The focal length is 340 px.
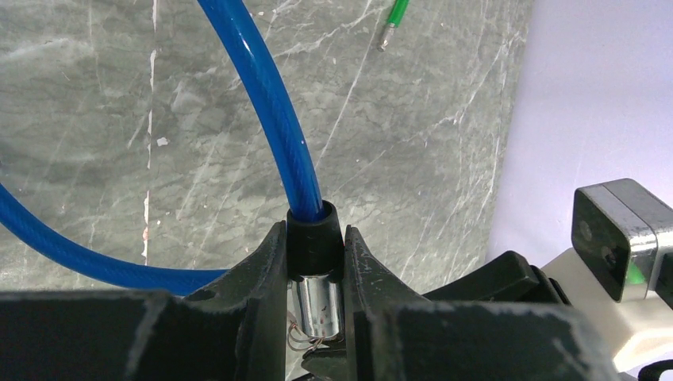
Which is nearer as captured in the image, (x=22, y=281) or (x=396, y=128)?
(x=22, y=281)

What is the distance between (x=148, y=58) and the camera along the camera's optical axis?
0.764 ft

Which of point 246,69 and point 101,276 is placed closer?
point 246,69

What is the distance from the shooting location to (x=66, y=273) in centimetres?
22.6

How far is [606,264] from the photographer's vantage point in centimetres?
15.2

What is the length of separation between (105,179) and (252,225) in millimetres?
121

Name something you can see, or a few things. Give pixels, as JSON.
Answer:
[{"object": "blue cable lock", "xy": [270, 96]}]

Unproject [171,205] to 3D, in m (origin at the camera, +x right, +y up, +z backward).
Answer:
(-0.125, -0.010, -0.261)

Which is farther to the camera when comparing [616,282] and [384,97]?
[384,97]

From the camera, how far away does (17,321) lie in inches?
1.28

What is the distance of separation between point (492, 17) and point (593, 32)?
0.21 m

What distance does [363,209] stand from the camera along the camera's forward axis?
0.41m

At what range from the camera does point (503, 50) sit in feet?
1.83

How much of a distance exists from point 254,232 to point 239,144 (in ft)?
0.27

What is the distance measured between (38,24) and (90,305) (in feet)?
0.79

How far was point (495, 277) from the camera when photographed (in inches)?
6.95

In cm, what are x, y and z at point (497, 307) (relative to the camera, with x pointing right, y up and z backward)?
(1.6, -1.1, -3.4)

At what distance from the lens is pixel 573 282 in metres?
0.17
